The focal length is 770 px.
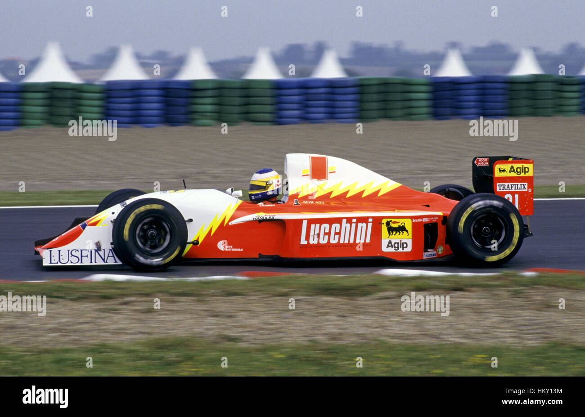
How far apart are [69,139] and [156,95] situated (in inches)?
103

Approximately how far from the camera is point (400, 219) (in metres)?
7.75

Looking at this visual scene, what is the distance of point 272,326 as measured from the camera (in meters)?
5.85

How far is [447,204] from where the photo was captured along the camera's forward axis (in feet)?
26.8

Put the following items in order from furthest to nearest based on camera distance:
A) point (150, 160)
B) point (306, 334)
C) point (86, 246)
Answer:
point (150, 160) → point (86, 246) → point (306, 334)

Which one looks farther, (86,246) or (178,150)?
(178,150)

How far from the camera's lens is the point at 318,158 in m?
8.18

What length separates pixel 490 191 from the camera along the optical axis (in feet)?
27.9

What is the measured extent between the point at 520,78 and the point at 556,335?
1545cm

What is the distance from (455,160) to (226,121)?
19.8 ft

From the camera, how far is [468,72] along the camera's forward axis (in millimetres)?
23531

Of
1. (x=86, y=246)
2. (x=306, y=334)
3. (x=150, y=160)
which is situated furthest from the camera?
(x=150, y=160)

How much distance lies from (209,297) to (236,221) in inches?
48.6

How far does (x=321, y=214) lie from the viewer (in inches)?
304

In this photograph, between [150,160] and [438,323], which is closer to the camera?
[438,323]

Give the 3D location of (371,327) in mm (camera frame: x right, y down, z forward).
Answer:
(601, 902, 5820)

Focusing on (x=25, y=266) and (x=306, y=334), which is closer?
(x=306, y=334)

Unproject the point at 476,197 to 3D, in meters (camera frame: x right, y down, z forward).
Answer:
(1.83, -0.11, 7.66)

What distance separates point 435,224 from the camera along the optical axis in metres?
7.89

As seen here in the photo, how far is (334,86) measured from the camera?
1944cm

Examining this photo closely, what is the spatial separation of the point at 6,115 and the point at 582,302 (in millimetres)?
16171

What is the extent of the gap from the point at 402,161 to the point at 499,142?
3696 millimetres

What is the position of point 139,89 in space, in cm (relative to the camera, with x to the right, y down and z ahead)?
(-378, -294, 1897)
